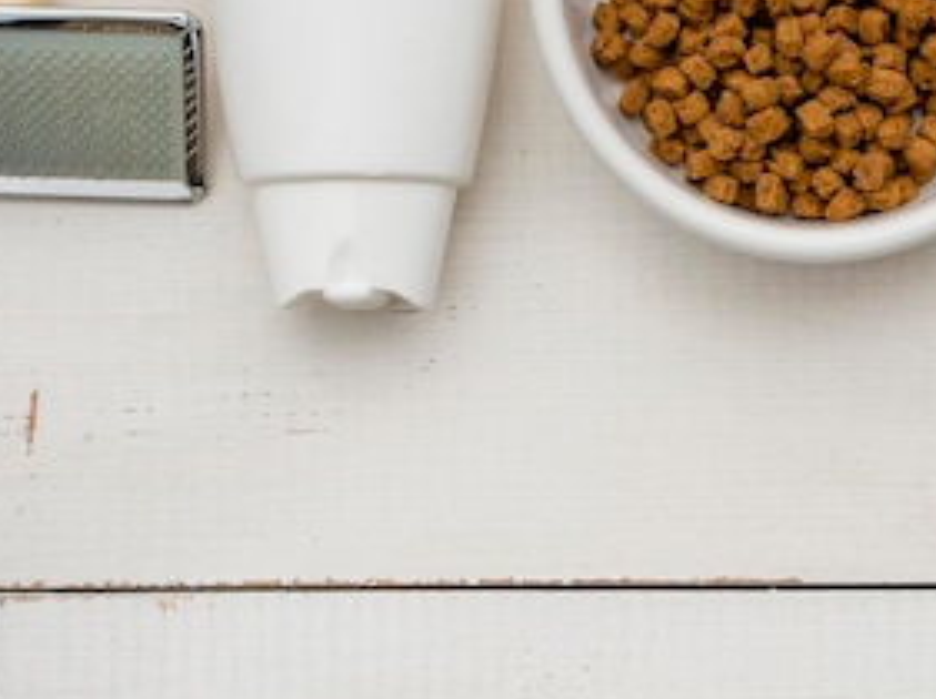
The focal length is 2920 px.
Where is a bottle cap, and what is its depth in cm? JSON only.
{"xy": [354, 241], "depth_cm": 65.5}
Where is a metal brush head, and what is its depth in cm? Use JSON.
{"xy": [8, 101], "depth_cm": 67.3}
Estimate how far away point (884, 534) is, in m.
0.698
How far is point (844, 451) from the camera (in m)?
0.697
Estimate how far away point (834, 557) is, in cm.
69.8
